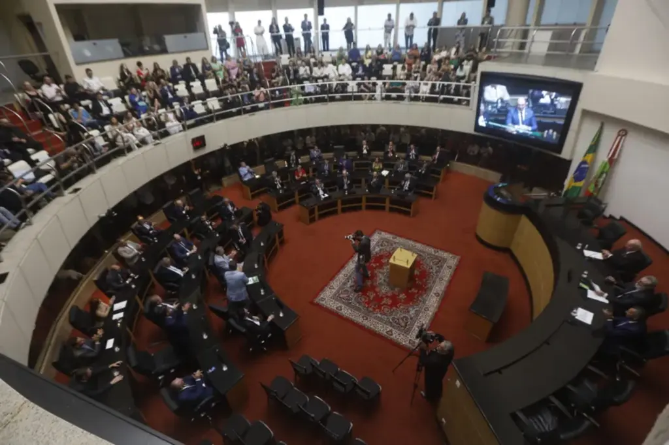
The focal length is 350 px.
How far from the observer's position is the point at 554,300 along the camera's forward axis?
5875mm

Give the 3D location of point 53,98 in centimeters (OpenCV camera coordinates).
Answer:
(-771, -339, 961)

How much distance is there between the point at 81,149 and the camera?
26.7 ft

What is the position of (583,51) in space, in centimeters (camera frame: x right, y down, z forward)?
(791, -543, 1115)

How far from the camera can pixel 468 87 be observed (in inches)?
490

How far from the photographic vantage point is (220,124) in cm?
1188

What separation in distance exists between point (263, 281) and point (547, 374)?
17.5 ft

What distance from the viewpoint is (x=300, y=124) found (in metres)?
13.4

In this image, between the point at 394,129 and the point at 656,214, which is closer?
the point at 656,214

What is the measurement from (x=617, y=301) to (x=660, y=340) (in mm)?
773

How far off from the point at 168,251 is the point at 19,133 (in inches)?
154

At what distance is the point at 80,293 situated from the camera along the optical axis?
318 inches

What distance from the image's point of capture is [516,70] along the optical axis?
9719 mm

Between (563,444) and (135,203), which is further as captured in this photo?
(135,203)

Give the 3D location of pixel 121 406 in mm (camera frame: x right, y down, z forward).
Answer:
(-3128, 2715, 5156)

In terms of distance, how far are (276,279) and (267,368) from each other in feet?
8.54

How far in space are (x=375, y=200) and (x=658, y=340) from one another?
768 centimetres

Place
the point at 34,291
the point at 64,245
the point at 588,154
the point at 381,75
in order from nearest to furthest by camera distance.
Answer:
the point at 34,291 → the point at 64,245 → the point at 588,154 → the point at 381,75

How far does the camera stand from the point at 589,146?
9.01 m

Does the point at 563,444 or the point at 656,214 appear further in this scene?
the point at 656,214

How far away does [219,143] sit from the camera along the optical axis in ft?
39.7

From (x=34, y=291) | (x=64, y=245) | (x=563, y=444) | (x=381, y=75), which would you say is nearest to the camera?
(x=563, y=444)

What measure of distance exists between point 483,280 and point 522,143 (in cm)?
532
